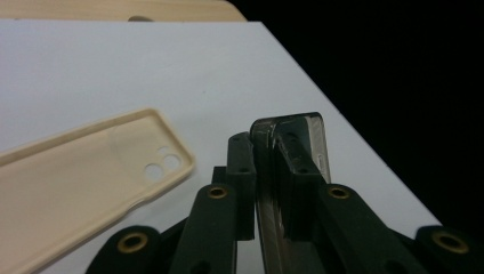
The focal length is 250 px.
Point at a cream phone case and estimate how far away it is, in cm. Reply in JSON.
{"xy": [86, 176], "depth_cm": 19.7}
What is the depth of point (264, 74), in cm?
40.8
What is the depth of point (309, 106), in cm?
42.0
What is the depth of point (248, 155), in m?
0.091
